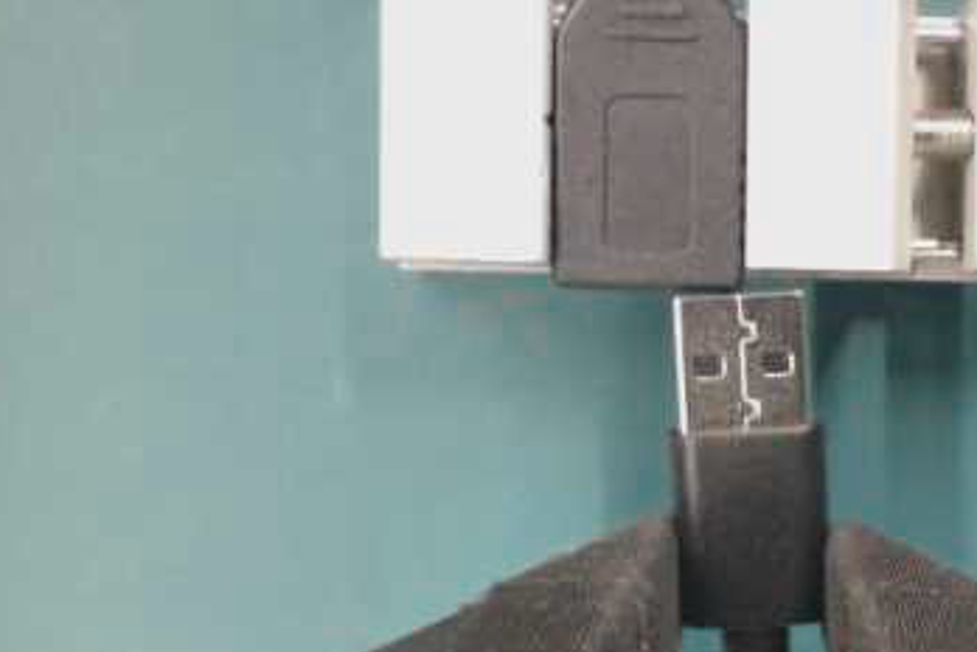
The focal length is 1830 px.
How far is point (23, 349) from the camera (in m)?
0.171
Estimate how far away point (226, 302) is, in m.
0.171
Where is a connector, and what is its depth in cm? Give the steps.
Pixel: (750, 473)
Opposite edges: (676, 499), (825, 494)
Size in the image = sqrt((825 - 676)**2 + (499 - 494)**2) = 149 px
Actual size ~ 1.3 cm
Distance from the camera = focal length * actual size / size in the image = 1830 * 1.3 / 149 = 16.0 cm
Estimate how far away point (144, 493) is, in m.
0.173
